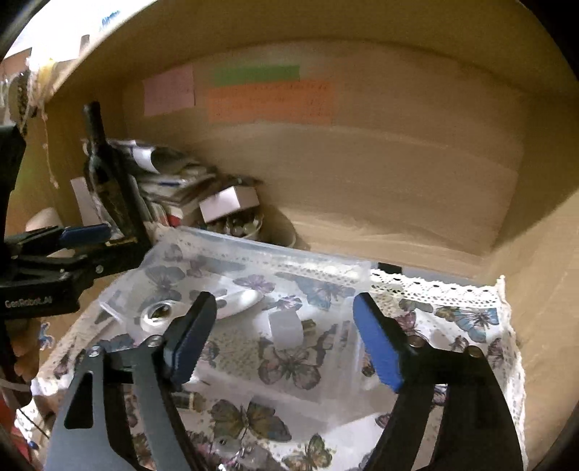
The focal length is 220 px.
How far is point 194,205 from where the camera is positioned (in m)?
0.331

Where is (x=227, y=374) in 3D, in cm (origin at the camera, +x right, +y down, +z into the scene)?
(-5.9, 13.8, 19.5)

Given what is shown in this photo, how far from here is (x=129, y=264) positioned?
0.124 meters

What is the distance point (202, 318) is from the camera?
91mm

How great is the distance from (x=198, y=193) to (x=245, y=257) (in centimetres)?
12.6

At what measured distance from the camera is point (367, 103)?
24.2cm

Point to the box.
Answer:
(253, 254)

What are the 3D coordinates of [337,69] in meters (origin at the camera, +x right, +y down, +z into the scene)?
(0.071, -0.228, 0.227)

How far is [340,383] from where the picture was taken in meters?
0.187

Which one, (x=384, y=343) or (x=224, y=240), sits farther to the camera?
(x=224, y=240)

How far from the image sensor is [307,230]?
0.384 meters

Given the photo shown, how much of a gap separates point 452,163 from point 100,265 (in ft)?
1.299

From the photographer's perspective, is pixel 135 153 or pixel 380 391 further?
pixel 135 153

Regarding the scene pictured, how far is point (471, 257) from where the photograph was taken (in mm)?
288

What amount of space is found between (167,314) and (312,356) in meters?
0.163

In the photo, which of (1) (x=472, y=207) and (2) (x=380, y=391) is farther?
(1) (x=472, y=207)

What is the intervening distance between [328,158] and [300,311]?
0.706ft

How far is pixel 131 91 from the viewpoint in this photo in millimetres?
328
